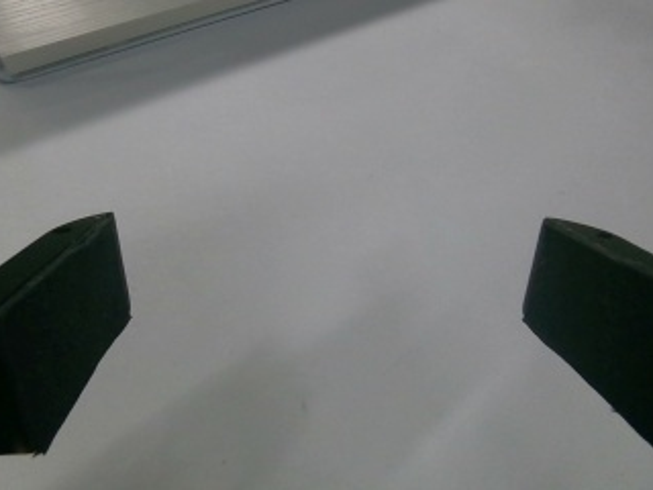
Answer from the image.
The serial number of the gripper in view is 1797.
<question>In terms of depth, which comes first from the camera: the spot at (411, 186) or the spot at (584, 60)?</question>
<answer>the spot at (411, 186)</answer>
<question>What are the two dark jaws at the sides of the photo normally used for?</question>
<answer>They are normally used for gripping and holding objects.</answer>
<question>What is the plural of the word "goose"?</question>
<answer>Geese</answer>
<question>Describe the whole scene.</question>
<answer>Two dark gripper fingers reach in from the left and right sides over a plain, pale surface. Part of a silvery, ridged object with a straight edge shows in the top left corner. Soft shadows fall across the surface.</answer>
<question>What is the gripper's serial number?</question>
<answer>The gripper's serial number is 1797.</answer>
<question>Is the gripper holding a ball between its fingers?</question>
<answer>No, there is nothing between the gripper's fingers.</answer>
